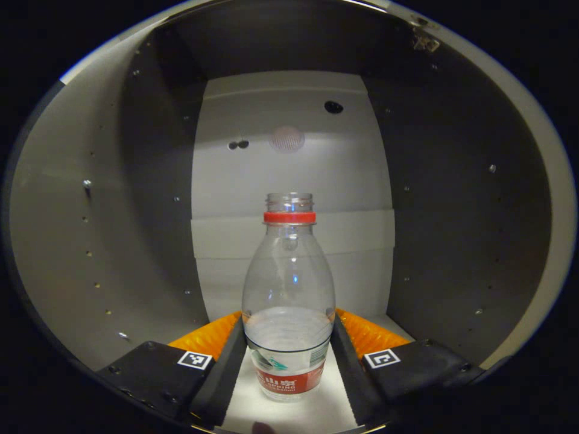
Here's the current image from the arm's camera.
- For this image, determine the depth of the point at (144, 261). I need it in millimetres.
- about 173 millimetres
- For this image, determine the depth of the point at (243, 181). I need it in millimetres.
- about 312 millimetres
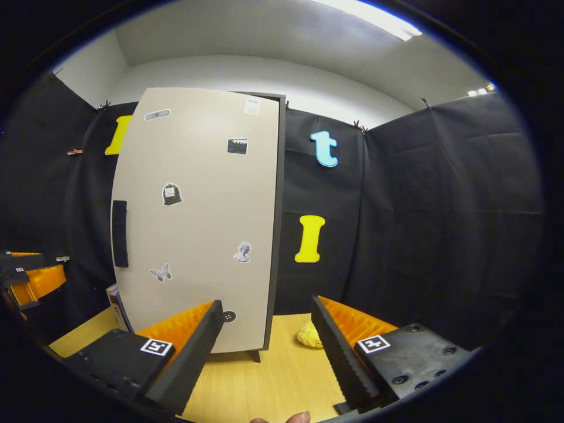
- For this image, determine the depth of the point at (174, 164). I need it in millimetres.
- about 272 millimetres
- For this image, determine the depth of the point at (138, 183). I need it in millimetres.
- about 242 millimetres
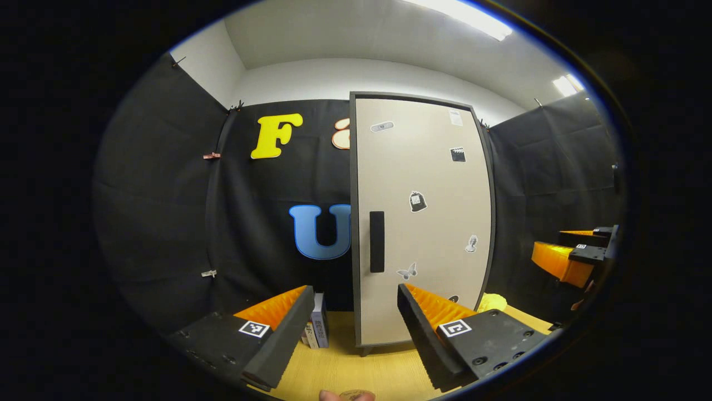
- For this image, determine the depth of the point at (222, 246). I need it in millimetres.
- about 740 millimetres
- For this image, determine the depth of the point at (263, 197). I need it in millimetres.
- about 804 millimetres
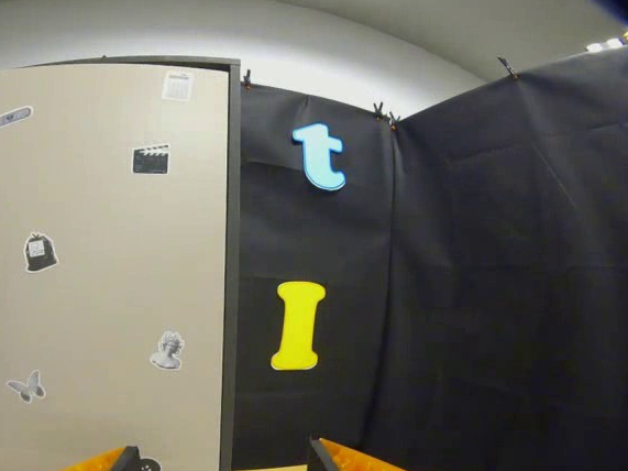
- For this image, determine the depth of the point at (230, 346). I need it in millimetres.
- about 342 millimetres
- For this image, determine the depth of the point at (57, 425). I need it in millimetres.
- about 243 millimetres
